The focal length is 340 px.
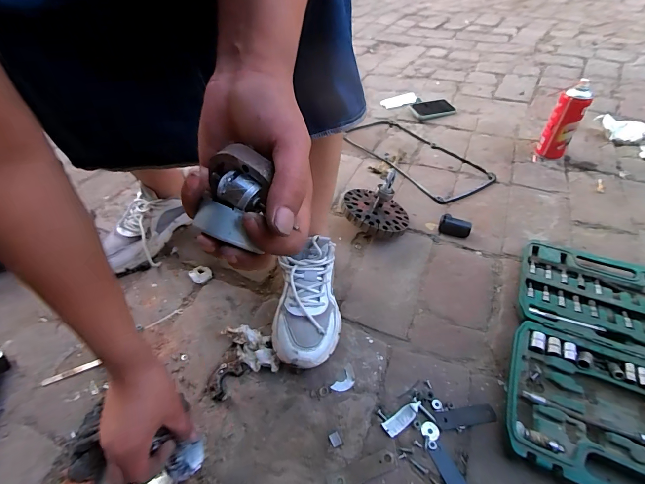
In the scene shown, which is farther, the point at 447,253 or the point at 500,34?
the point at 500,34

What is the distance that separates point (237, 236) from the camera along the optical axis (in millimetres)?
199

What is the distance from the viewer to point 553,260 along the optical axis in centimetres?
59.7

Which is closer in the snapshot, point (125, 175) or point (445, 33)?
point (125, 175)

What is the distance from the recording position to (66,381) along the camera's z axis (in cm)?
50.1

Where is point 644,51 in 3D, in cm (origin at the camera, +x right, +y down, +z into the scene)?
(130.6, -77.2, 136.8)

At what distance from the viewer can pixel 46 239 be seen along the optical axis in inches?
11.10

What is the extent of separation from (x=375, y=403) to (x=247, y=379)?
0.615 ft

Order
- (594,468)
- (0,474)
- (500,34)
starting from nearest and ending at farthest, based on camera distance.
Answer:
(594,468), (0,474), (500,34)

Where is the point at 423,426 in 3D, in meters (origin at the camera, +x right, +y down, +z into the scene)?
(0.131, 0.240, 0.437)

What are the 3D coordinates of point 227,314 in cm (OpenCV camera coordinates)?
(-16.2, 12.4, 57.5)

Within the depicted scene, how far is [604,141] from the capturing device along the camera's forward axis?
920mm

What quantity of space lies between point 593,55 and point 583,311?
1.418 metres

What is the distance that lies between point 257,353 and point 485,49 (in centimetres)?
167.2

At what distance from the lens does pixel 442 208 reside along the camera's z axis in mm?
746

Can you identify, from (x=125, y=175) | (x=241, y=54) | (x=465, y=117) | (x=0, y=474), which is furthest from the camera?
(x=465, y=117)

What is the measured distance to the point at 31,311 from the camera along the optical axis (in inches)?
22.96

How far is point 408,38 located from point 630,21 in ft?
3.507

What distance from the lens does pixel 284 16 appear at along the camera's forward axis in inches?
8.77

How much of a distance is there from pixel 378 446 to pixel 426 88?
1.205 metres

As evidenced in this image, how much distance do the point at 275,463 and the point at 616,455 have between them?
394 millimetres

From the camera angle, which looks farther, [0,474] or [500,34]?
[500,34]

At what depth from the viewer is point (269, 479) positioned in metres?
0.404
